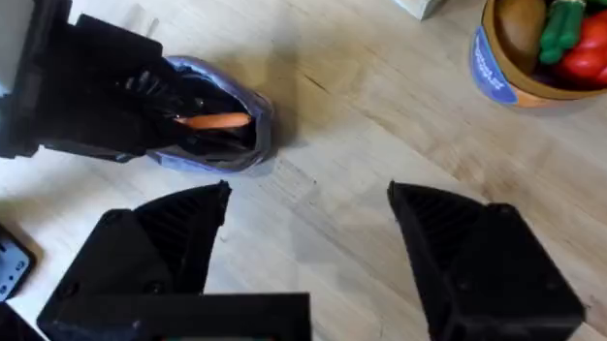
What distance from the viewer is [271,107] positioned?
39.7 cm

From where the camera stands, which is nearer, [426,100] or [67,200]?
[426,100]

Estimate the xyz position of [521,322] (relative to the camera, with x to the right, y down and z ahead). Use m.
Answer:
(0.060, 0.042, 0.097)

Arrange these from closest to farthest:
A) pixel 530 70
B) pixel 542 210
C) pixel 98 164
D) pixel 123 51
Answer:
pixel 123 51 → pixel 530 70 → pixel 542 210 → pixel 98 164

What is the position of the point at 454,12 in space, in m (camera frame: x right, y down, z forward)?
(0.165, -0.174, 0.384)

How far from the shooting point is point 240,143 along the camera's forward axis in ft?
1.251

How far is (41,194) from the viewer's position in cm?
46.1

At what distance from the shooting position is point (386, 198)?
1.274ft

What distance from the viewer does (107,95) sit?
21.6 centimetres

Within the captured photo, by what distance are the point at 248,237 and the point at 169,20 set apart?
285mm

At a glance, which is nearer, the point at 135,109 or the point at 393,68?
the point at 135,109

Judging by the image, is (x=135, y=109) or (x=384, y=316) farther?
(x=384, y=316)

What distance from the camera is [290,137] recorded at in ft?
1.341

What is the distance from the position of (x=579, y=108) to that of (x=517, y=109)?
2.33 inches

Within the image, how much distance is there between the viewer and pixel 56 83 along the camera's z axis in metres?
0.195

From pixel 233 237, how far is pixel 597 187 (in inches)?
15.28

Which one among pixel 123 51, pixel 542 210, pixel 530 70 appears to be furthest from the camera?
pixel 542 210

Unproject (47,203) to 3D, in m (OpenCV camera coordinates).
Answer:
(-0.328, 0.043, 0.458)

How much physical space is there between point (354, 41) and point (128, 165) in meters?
0.311

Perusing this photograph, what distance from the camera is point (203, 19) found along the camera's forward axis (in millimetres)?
432

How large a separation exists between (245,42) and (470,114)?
26.9 centimetres

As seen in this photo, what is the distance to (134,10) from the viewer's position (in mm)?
448

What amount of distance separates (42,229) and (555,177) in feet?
1.986
